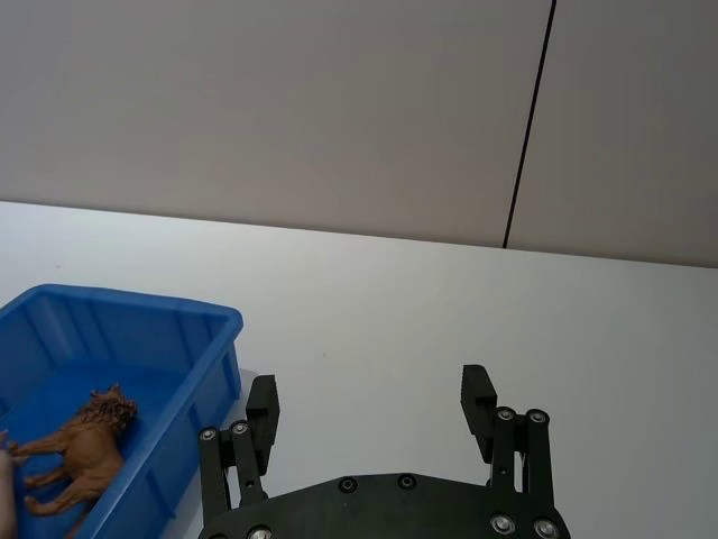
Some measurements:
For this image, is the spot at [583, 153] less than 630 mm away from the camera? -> yes
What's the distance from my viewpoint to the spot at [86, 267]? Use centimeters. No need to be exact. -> Its depth is about 50 cm.
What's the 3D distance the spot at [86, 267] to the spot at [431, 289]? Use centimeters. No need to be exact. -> Best guess: 39 cm.
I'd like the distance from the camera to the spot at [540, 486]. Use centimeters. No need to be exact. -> 13 cm or so.
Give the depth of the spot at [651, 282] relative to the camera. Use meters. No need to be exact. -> Approximately 0.47 m.
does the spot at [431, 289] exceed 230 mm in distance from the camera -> yes
